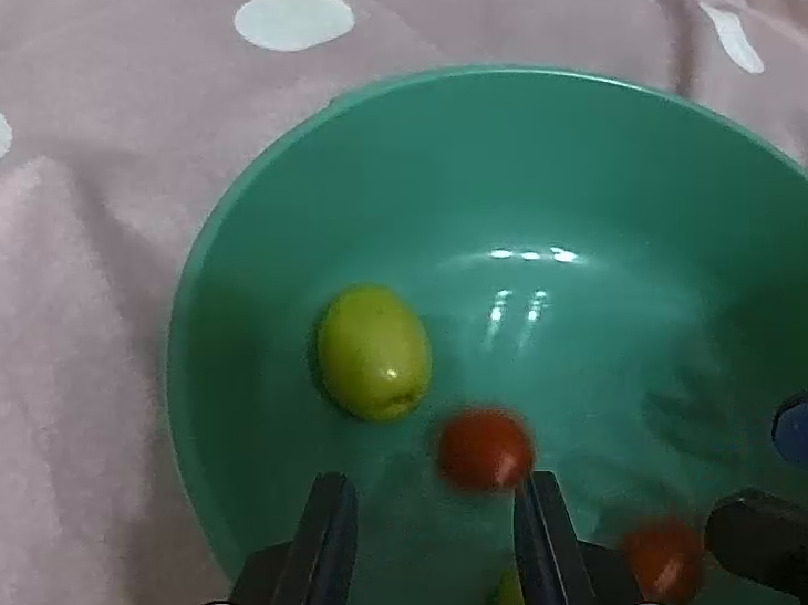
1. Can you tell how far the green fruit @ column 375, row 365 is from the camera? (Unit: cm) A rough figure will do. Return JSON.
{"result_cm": 20}
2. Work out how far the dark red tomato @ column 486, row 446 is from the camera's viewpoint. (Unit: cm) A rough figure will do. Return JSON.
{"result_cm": 20}
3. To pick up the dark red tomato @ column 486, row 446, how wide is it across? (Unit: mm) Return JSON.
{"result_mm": 28}
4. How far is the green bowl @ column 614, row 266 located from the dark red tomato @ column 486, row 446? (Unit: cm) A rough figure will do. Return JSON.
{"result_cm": 10}
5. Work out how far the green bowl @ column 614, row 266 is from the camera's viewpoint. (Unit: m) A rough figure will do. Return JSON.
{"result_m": 0.25}
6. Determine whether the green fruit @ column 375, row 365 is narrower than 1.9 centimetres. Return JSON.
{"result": false}
